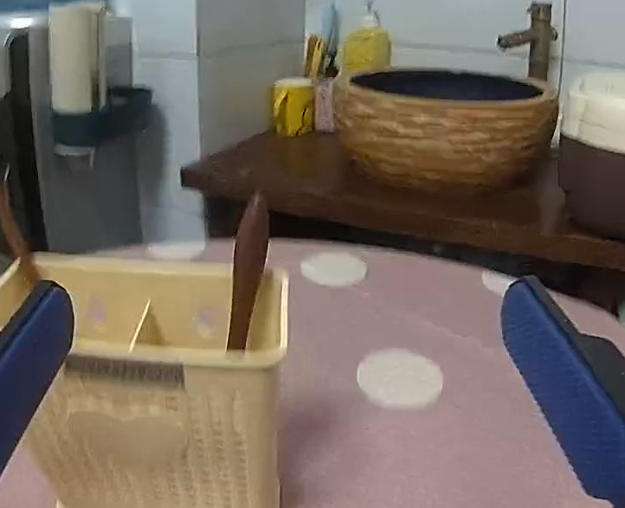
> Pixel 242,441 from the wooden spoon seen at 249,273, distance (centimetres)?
approximately 7.9 centimetres
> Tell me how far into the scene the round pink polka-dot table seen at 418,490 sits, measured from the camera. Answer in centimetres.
approximately 31.6 centimetres
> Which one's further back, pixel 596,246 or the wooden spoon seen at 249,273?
pixel 596,246
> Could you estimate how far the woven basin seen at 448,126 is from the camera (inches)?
approximately 27.1 inches
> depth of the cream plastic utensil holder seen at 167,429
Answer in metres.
approximately 0.222 metres
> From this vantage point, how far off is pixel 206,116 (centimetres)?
approximately 91.8 centimetres
